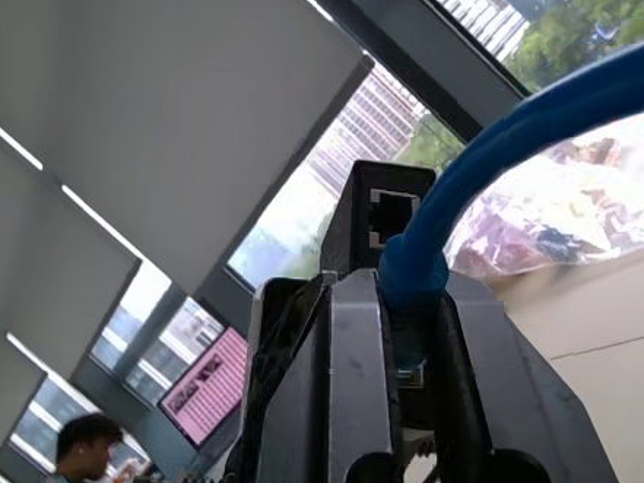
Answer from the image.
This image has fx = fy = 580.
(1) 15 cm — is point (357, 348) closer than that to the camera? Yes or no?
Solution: Yes.
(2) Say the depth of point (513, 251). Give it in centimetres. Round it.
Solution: 60
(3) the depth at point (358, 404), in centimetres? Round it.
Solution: 6
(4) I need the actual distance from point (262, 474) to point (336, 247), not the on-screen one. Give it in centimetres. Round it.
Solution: 11
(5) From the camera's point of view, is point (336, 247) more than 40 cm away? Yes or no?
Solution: No.
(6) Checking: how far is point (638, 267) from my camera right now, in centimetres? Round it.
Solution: 45
